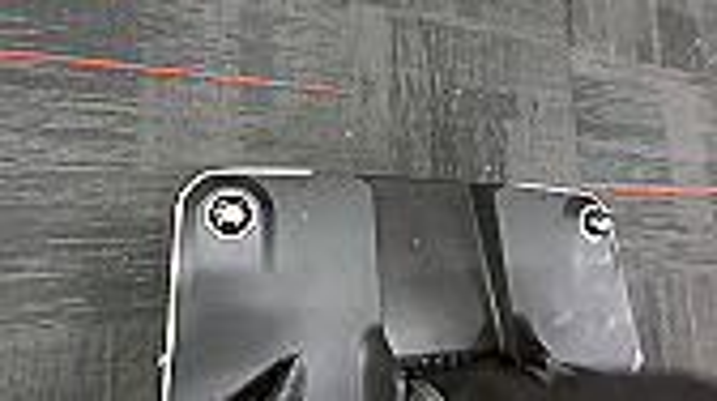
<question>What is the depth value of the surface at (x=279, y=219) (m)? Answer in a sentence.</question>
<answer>Measured from the camera, the surface at (x=279, y=219) is 0.440 m away.</answer>
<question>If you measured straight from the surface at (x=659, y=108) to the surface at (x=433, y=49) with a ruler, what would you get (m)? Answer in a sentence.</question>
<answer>The surface at (x=659, y=108) and the surface at (x=433, y=49) are 0.782 m apart.</answer>
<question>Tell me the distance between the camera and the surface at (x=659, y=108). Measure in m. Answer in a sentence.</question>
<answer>The surface at (x=659, y=108) lies at roughly 1.137 m from the camera.</answer>
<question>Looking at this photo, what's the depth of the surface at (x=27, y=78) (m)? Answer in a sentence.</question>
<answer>The distance from the camera to the surface at (x=27, y=78) comes out to 0.589 m.</answer>
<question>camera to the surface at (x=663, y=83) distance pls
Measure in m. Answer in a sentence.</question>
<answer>In this image, the depth of the surface at (x=663, y=83) is roughly 1.159 m.</answer>
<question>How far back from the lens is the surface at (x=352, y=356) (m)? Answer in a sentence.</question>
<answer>The range from the camera to the surface at (x=352, y=356) is 0.429 m.</answer>
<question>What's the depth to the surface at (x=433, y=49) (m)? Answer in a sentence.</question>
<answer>The z-distance from the camera to the surface at (x=433, y=49) is 0.875 m.</answer>
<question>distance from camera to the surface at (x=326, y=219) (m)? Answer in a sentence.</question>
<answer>In camera coordinates, the surface at (x=326, y=219) has a depth of 0.461 m.</answer>
